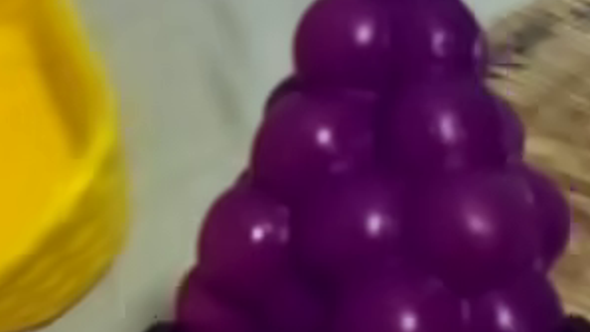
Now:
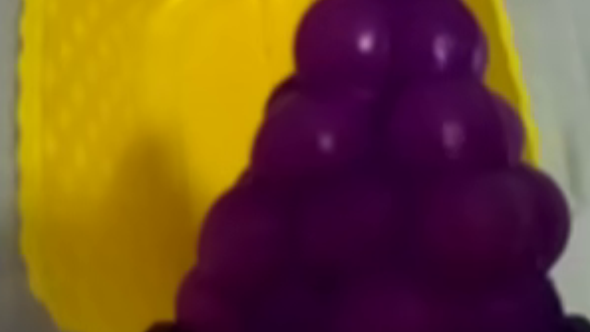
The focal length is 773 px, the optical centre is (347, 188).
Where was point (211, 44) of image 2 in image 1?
out of view
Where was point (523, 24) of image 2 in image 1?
[161, 13]
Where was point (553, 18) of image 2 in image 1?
out of view
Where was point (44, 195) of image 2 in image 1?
out of view
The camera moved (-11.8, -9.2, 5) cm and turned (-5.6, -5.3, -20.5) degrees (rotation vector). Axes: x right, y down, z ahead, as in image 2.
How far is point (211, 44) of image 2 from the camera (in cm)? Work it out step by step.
In image 1: out of view, so can't triangulate
Estimated depth: about 40.3 cm
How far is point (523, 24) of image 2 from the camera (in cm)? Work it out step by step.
In image 1: (161, 13)
Lens distortion: too large to triangulate
Estimated depth: about 41.2 cm
